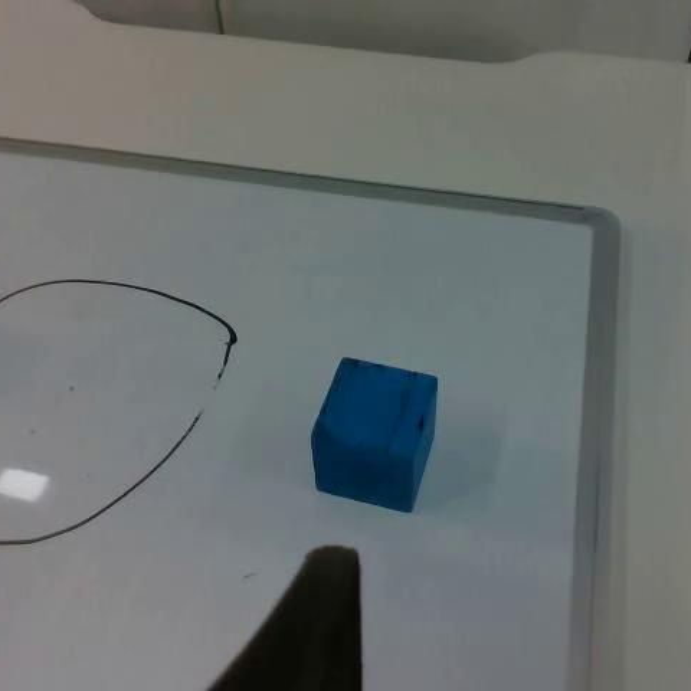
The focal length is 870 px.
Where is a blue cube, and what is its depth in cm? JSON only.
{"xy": [375, 434], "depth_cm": 39.2}
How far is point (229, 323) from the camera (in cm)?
50.4
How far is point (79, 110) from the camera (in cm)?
64.0
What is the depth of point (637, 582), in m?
0.40
